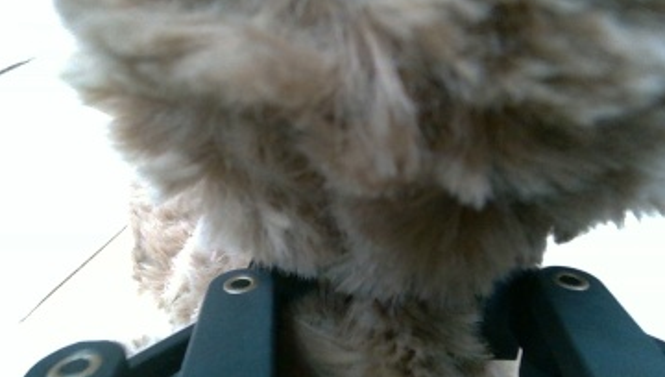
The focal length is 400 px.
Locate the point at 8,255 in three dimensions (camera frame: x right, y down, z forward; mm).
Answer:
(-188, 39, 240)

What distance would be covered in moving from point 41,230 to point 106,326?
8.9 cm

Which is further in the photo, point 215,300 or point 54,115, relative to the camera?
point 54,115

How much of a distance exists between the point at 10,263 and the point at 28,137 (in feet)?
0.409

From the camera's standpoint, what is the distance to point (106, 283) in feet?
0.745

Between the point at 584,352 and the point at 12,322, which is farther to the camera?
the point at 12,322

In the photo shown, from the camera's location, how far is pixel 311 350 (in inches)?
2.85

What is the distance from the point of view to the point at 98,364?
0.058 m

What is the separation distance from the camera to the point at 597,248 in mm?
253

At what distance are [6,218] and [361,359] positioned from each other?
0.923ft

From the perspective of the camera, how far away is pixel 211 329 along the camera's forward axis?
0.063 m

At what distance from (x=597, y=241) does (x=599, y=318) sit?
0.238 meters

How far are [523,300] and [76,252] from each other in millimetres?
252

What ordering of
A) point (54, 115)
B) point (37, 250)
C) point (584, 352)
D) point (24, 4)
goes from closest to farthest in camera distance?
1. point (584, 352)
2. point (37, 250)
3. point (54, 115)
4. point (24, 4)

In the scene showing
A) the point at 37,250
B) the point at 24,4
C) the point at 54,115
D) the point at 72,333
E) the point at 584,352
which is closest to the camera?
the point at 584,352

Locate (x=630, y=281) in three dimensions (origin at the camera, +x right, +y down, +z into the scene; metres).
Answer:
(0.182, 0.057, 0.236)

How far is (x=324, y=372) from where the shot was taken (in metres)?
0.071

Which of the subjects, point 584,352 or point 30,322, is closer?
point 584,352

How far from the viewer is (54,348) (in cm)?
20.1

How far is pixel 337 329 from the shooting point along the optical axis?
7.3cm

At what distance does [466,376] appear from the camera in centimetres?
7.2

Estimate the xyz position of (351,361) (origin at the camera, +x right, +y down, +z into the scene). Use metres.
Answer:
(0.003, 0.031, 0.071)

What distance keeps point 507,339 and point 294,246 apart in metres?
0.046
